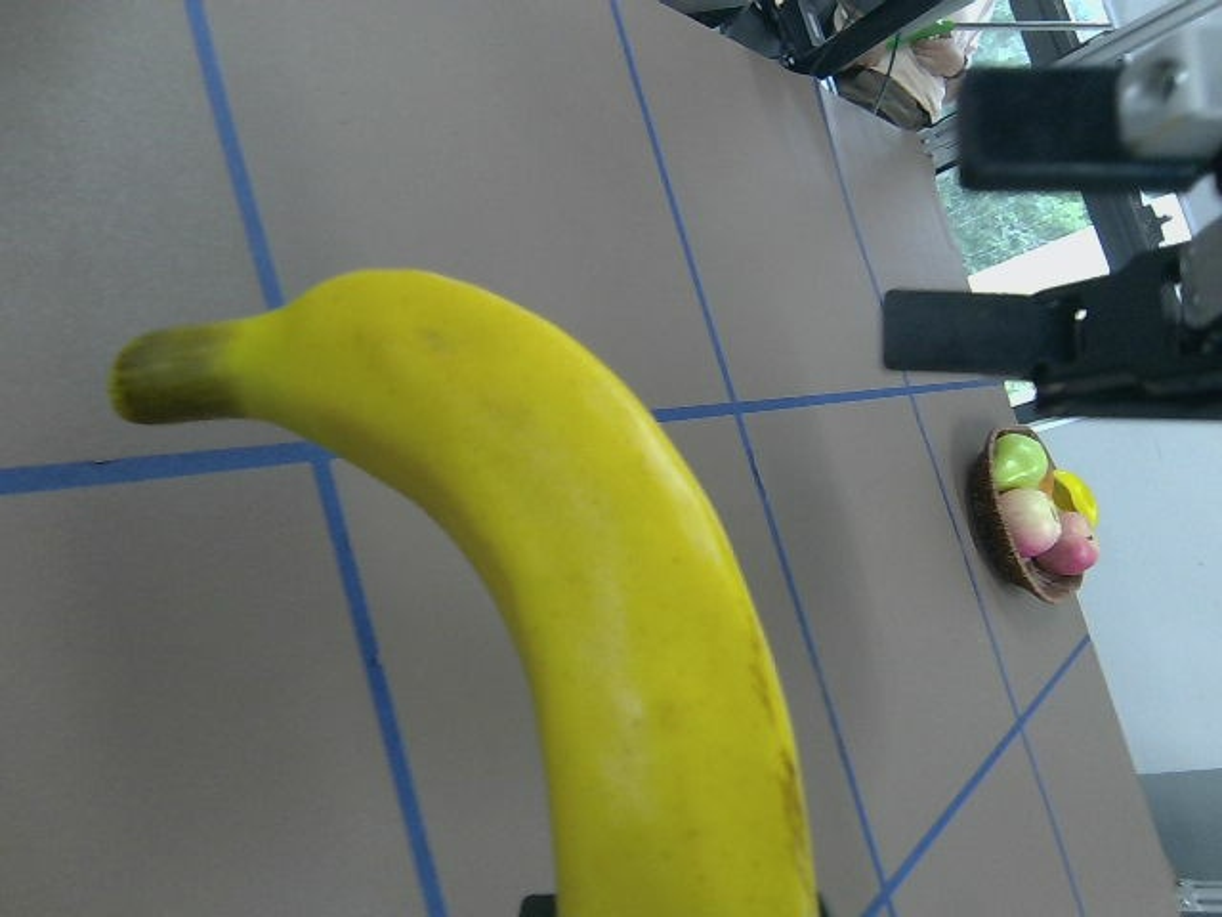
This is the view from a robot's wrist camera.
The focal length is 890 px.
If the two vertical halves of the frame changed places, would the banana be found to the left of the centre line?
a. no
b. yes
a
Splitting the image down the middle, would the right piece hold more or less of the apple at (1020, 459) than the left piece?
a. more
b. less
a
To crop away whatever lies beyond the banana, on the side opposite the apple, which edge of the image would you trim, left or right?
a. right
b. left
b
